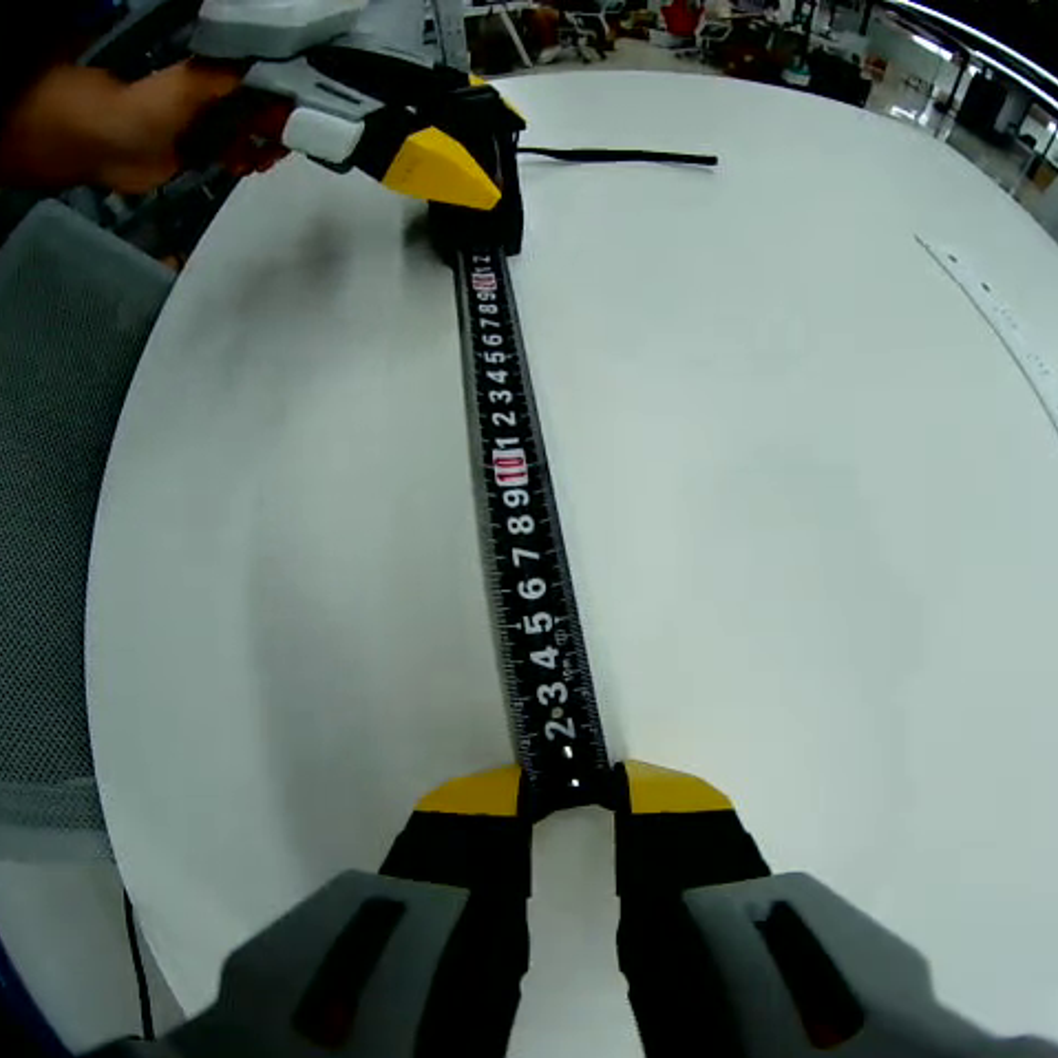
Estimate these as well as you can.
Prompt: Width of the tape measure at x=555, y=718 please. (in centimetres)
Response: It's about 2.2 cm across.

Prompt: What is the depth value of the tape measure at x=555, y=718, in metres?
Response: 0.112 m from the camera.

